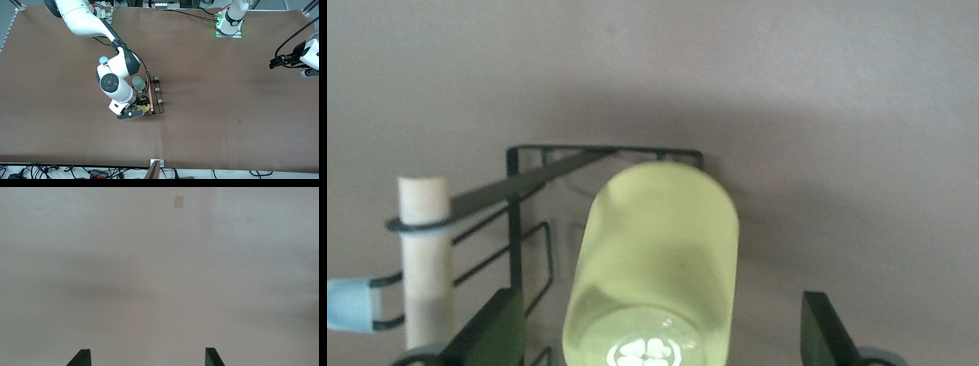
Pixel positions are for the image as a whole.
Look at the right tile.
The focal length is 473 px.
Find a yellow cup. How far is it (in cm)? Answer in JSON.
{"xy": [653, 287], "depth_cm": 15.6}
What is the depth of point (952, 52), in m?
0.277
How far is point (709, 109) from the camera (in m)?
0.300
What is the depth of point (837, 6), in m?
0.283
